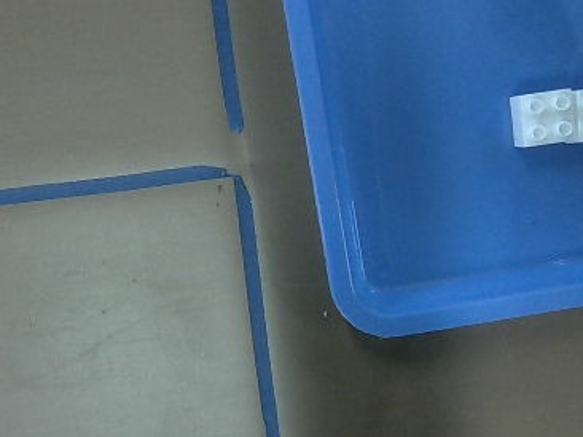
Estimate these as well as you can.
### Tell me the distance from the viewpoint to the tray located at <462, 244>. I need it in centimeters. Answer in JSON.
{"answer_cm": 48.6}

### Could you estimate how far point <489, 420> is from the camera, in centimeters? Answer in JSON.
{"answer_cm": 49.9}

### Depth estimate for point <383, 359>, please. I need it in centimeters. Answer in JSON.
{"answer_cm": 49.2}

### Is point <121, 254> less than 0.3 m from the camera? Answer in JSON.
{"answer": false}

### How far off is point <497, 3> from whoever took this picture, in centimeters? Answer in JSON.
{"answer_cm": 47.1}

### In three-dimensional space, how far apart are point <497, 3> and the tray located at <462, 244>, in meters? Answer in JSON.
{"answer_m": 0.154}

